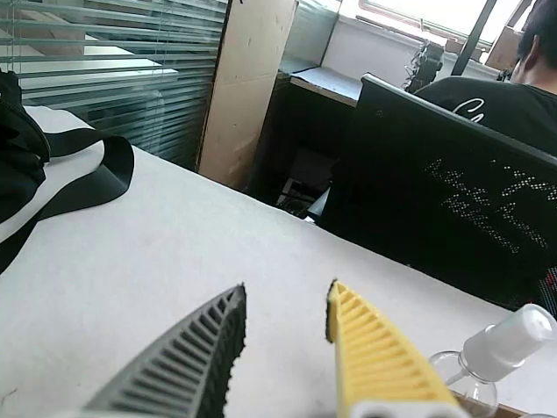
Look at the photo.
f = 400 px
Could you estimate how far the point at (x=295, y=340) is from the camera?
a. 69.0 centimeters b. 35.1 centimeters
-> b.
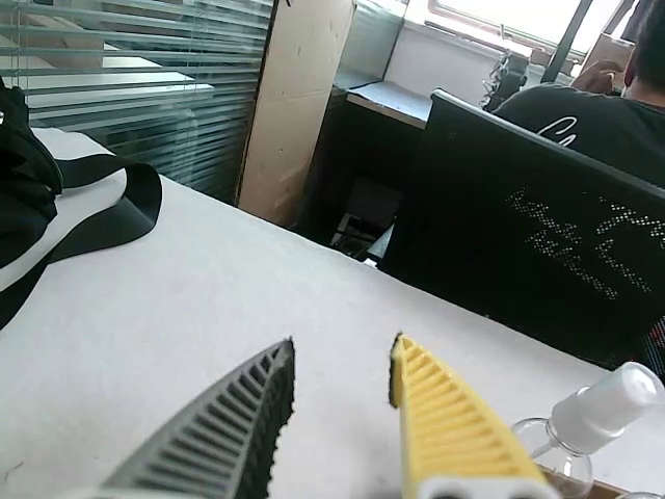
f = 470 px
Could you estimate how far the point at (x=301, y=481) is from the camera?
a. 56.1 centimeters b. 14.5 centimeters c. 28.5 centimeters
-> c.
